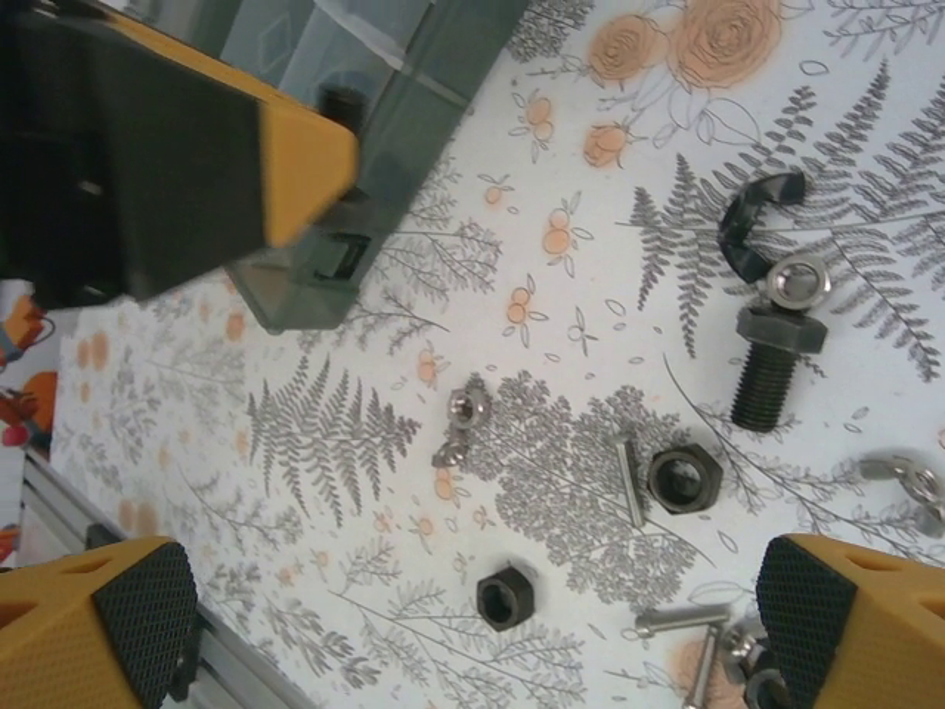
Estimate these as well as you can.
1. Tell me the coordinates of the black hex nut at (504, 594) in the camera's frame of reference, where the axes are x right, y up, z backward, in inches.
(0.5, -4.4, -10.5)
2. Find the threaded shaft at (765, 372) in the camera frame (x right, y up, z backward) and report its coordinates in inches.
(3.8, -0.3, -7.5)
